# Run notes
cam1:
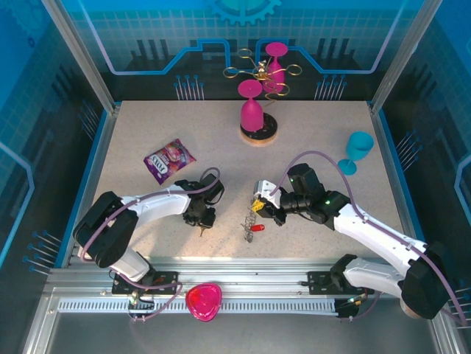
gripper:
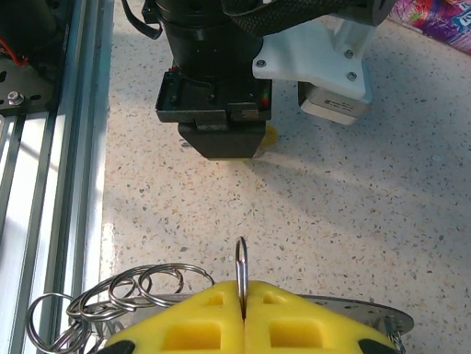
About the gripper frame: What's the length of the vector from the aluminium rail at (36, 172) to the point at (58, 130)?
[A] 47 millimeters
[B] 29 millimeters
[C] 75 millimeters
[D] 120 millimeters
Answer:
A
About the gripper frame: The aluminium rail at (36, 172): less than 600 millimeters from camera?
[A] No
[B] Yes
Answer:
B
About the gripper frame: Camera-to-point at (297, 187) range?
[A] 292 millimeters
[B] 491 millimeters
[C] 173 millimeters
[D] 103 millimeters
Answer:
A
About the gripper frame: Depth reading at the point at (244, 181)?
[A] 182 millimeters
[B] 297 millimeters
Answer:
B
